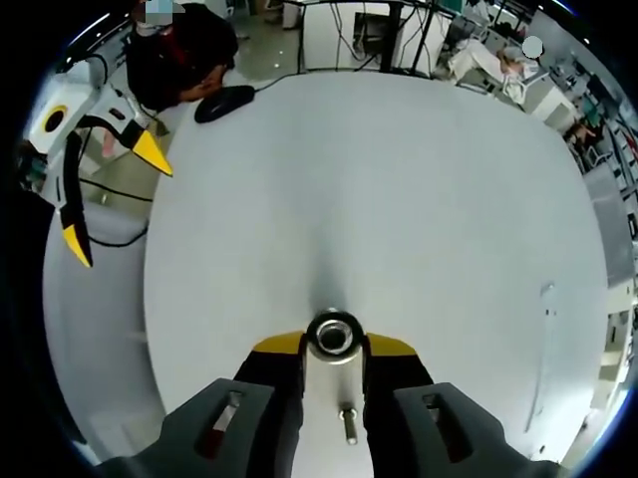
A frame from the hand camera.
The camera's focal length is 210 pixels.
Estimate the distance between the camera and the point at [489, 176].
About 24.4 cm.
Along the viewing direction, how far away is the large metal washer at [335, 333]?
About 12.6 cm.
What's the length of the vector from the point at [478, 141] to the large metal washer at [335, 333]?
About 37.1 cm.
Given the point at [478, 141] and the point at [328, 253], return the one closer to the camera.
The point at [328, 253].
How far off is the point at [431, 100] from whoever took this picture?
About 28.9 cm.
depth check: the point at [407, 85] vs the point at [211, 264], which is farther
The point at [407, 85].
